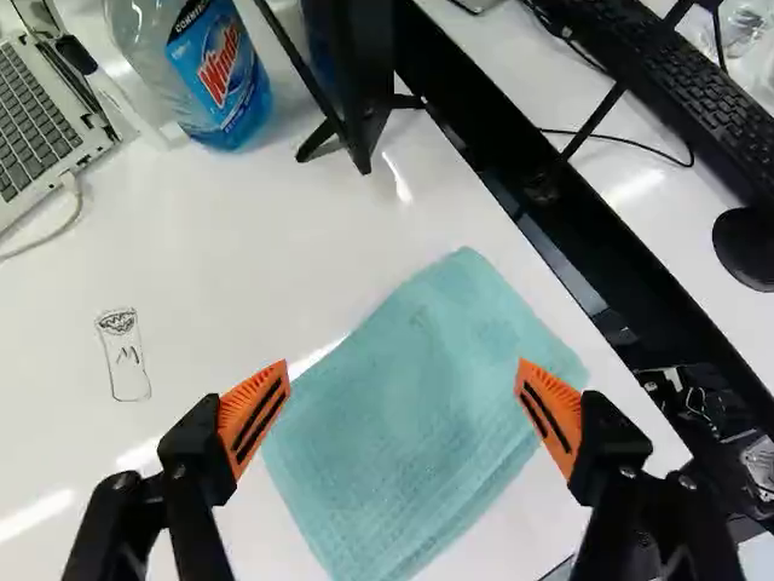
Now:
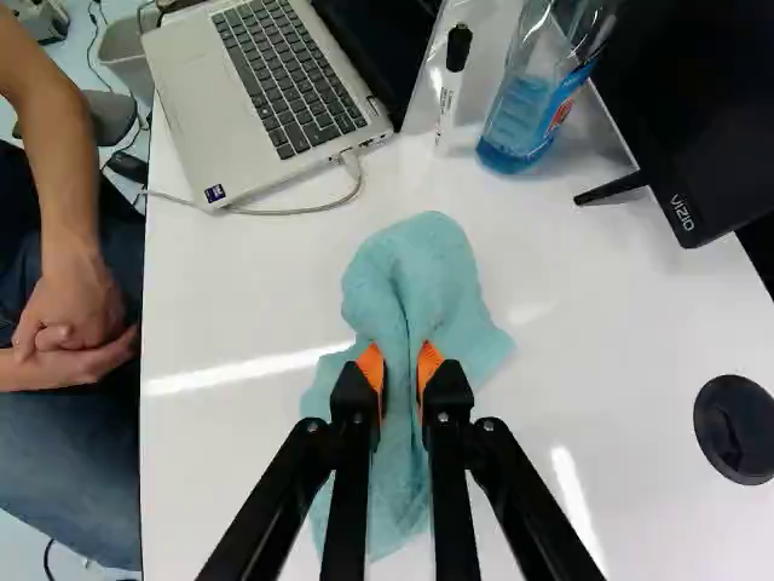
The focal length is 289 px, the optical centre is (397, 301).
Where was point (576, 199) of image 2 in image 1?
[297, 156]
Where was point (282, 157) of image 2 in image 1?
[7, 200]
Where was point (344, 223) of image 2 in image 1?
[73, 244]
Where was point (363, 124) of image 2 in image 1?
[79, 142]
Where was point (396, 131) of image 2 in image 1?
[115, 140]
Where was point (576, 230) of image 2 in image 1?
[300, 186]
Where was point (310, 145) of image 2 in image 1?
[31, 179]
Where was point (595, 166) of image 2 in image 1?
[317, 119]
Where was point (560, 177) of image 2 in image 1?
[283, 139]
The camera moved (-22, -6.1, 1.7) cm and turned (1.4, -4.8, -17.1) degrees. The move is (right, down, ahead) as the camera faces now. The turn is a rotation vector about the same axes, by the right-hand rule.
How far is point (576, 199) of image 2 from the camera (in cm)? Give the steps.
In image 1: (297, 156)
Lens distortion: small
Without the rotation = (297, 156) rotated by (-1.4, 4.8, 17.1) degrees = (368, 149)
Disparity in x = 368 - 576 = -208 px
Pixels from centre = 368 - 397 = -29 px
Depth = (focal length * move right - pixels from centre * move ahead) / disparity = (289 * (-22) - (-29) * 1.7) / (-208) = (-6358 - (-49.3)) / (-208) = -6308.7 / (-208) = 30.3 cm
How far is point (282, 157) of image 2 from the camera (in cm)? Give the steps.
In image 1: (7, 200)
Lens distortion: too large to triangulate
Estimated depth: about 30.4 cm
